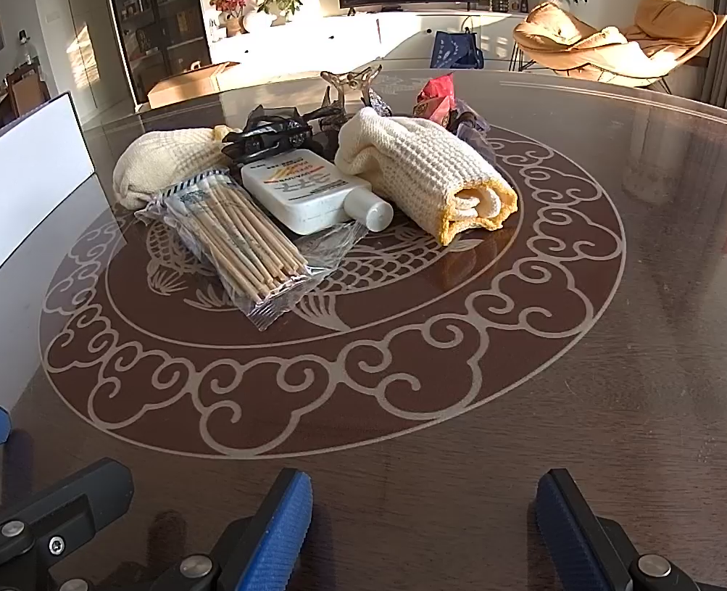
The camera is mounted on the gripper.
So how far away from us is the point at x=271, y=272 in this picture, in centimetres? Number only.
18.5
How far away from the viewer does the point at x=701, y=96 sit, in centimetres? Number only.
177.8
Depth estimate for the point at x=150, y=573, please. Use centimetres. Number only.
10.4
Which of the point at x=111, y=265 or the point at x=288, y=484 is the shorter distance from the camera?
point at x=288, y=484
